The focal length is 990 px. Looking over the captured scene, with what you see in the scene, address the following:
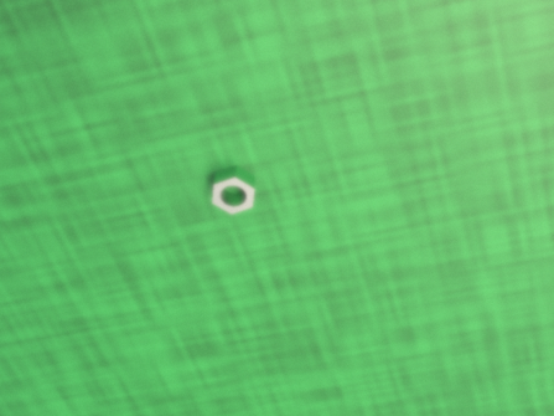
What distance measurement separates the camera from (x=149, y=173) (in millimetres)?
398

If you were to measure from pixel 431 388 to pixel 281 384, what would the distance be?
7.1 cm

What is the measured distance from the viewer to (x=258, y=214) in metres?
0.409

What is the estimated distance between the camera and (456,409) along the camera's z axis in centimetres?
48.1

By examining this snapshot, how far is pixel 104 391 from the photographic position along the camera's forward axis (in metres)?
0.482

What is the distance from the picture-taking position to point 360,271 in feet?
1.402

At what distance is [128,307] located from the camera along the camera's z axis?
0.445 m

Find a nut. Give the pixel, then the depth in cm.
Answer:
(233, 199), 40.0 cm

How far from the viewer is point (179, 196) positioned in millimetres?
405

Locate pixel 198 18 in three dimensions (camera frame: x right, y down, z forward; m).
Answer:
(-0.028, -0.068, 0.353)

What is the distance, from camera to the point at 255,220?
1.350 ft

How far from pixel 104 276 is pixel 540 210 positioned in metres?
0.187

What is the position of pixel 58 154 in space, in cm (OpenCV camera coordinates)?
(-8.7, -2.1, 39.3)
